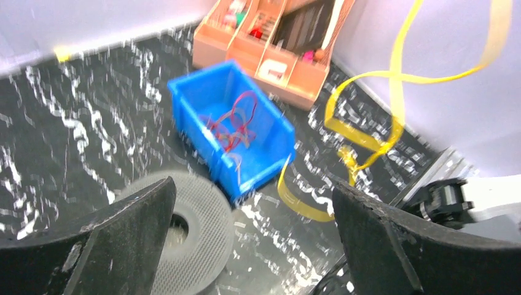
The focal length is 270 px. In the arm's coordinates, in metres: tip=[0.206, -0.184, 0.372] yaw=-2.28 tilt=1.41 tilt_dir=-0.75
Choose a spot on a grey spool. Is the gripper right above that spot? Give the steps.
Grey spool: pixel (192, 262)
Going straight down, the gripper lands at: (203, 259)
Offset right in the picture: about -0.015 m
Offset up in the picture: about -0.006 m
Picture right, in the arm's axes = (cos(yaw), sin(yaw)) = (cos(-2.28), sin(-2.28)) = (-0.651, -0.759)
Picture up, in the arm's axes = (-sin(yaw), cos(yaw)) = (0.759, -0.651)
Move = offset right * picture right + offset up * picture up = -0.015 * (-0.651, -0.759) + (-0.006) * (0.759, -0.651) = (0.005, 0.015) m
Target = tip + move = (0.206, -0.184) + (0.005, 0.015) = (0.211, -0.169) m
Distance to move = sqrt(0.005^2 + 0.015^2) = 0.016 m
Lined up (within 0.02 m)? 0.016 < 0.02, so yes
